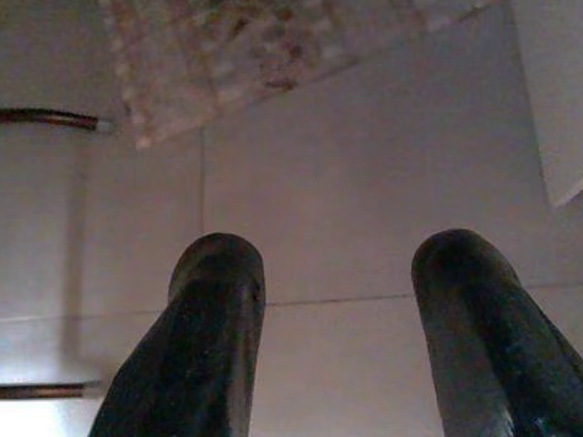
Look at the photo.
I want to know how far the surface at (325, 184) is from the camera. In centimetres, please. Around 71.4 centimetres
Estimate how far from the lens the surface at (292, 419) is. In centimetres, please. Around 63.0 centimetres
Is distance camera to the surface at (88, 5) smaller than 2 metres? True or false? True
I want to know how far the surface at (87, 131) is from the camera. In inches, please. Around 32.5 inches
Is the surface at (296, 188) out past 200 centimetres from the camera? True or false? False
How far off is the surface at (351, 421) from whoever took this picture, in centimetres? Around 61.4 centimetres
